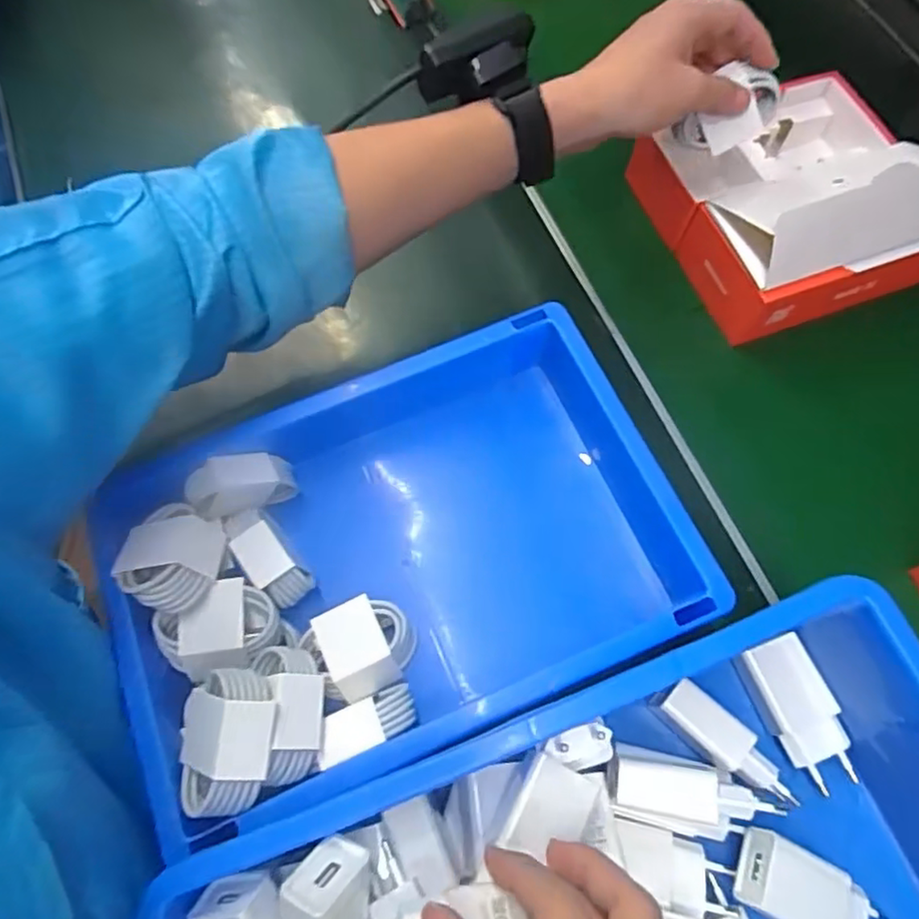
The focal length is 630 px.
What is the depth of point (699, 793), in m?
0.298
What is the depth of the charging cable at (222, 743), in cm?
30.8
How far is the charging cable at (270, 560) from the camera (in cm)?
37.7
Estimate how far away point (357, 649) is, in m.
0.354
